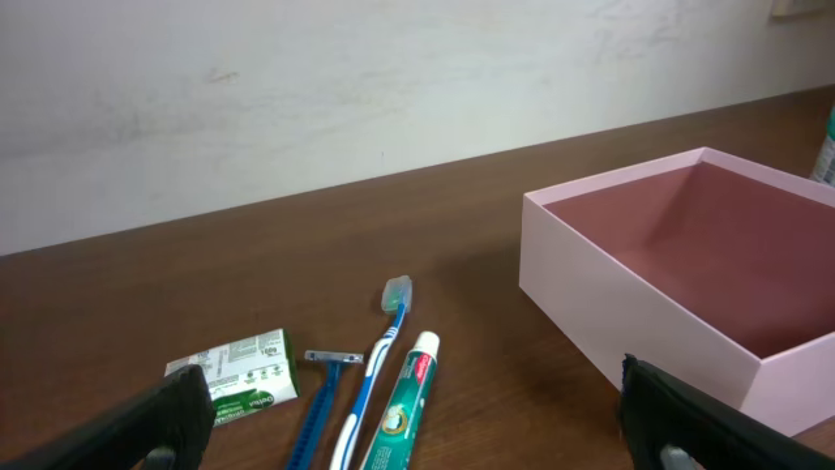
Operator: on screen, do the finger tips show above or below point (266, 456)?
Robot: above
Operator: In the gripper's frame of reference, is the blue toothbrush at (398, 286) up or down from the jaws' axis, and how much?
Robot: down: 135 millimeters
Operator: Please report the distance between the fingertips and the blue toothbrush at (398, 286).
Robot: roughly 285 millimeters
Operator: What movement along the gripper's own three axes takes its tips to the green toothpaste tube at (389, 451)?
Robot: left: 16 millimeters, then down: 147 millimeters, then forward: 94 millimeters
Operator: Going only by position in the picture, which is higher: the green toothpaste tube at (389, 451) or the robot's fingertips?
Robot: the robot's fingertips
